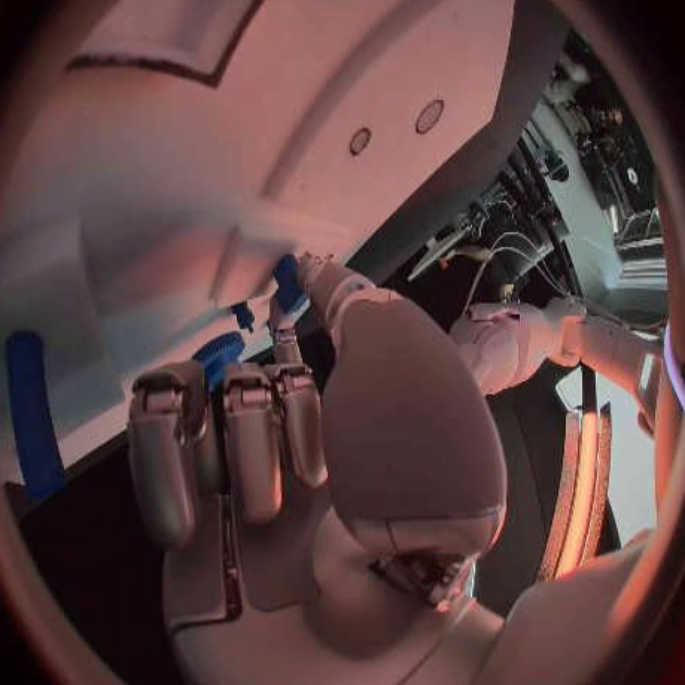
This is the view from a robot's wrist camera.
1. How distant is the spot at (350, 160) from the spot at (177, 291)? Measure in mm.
103 mm
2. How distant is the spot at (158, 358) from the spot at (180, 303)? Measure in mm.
53 mm
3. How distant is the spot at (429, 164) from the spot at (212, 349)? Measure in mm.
229 mm
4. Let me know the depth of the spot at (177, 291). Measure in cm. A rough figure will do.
8 cm
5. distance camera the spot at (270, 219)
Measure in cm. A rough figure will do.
9 cm
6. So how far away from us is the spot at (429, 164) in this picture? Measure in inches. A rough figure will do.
6 in
